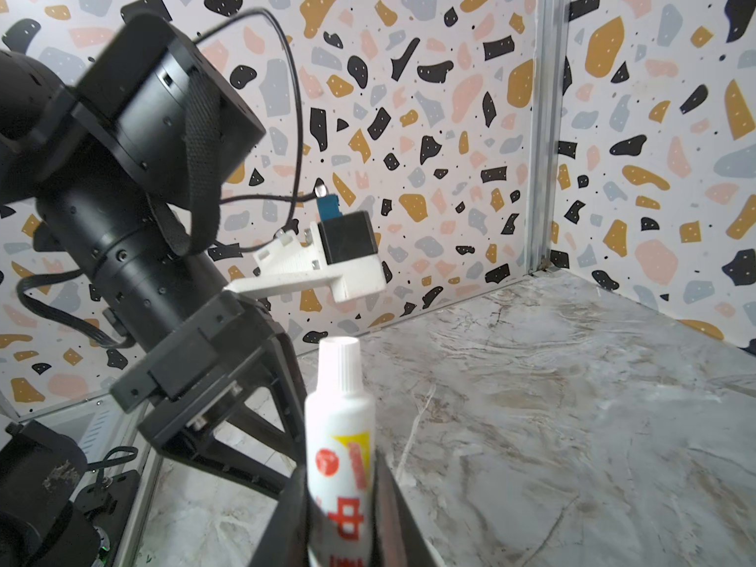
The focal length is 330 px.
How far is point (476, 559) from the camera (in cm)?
27.1
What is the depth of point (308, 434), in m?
0.079
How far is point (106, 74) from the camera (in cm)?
14.5
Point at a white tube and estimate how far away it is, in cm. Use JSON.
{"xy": [340, 405], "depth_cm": 7.6}
